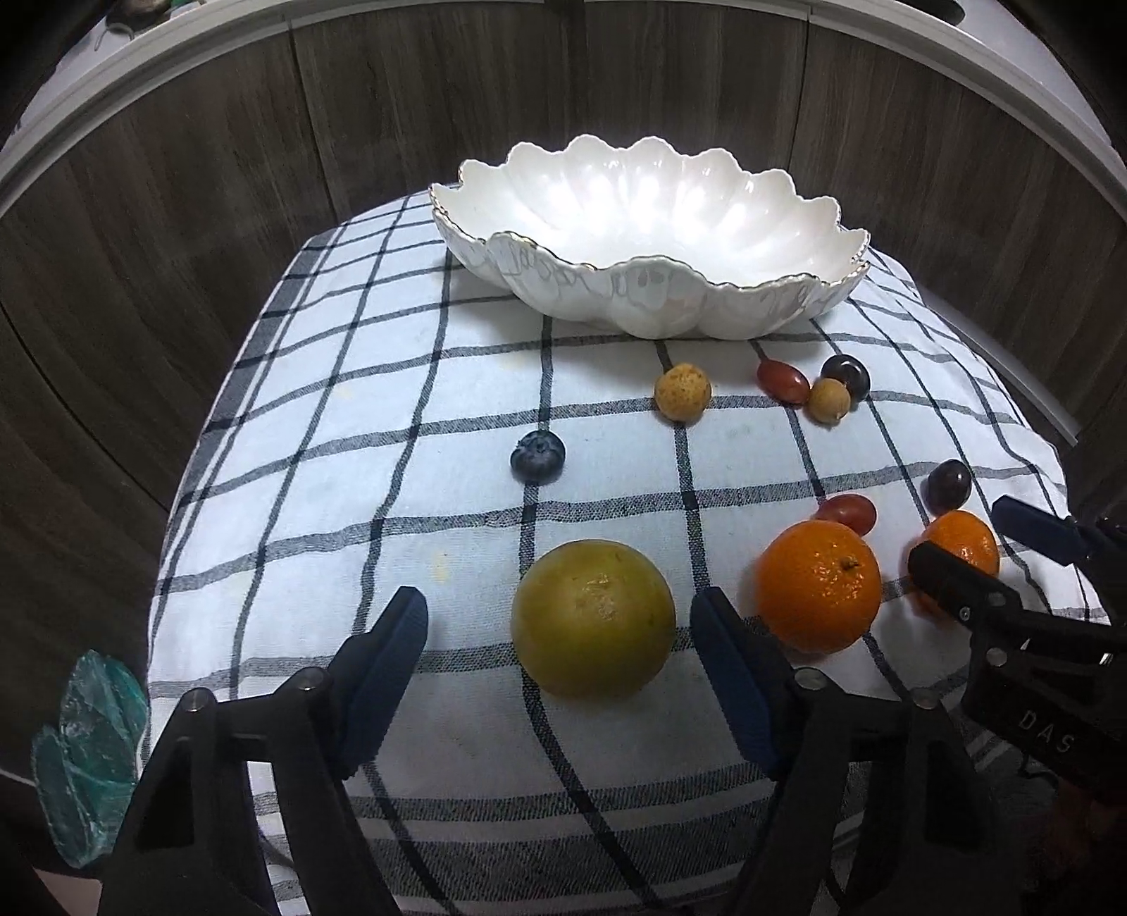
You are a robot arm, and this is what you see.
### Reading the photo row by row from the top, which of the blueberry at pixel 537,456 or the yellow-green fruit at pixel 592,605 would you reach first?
The blueberry

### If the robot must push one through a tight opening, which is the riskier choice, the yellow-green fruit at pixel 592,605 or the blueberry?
The yellow-green fruit

